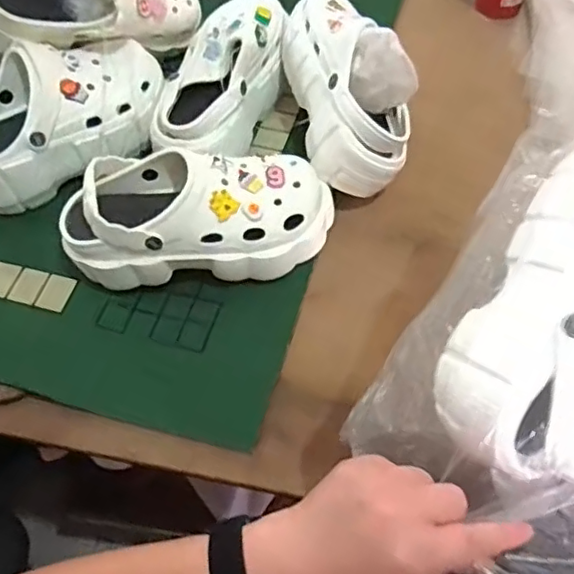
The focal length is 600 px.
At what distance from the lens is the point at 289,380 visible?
0.566 m

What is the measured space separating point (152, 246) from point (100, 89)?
208 mm

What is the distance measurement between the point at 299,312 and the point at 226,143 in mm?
202

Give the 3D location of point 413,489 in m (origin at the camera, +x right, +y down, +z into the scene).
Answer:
(0.075, 0.119, 0.332)

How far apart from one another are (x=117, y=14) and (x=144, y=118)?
0.102 m

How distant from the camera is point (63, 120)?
0.647 metres

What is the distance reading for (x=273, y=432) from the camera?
0.551 metres

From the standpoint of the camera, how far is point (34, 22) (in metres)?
0.638

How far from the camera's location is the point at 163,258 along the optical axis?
582 mm

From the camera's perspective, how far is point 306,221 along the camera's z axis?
59.6cm

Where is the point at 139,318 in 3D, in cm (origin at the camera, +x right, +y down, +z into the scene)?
(-14.5, 3.5, 61.3)

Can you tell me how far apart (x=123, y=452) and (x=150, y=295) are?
160 millimetres

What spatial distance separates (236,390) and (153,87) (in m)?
0.360

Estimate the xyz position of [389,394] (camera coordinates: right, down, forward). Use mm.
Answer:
(74, 78, 411)

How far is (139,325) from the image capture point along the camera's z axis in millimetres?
610

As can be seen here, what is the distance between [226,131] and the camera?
0.652 metres

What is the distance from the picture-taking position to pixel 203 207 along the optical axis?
0.576 m
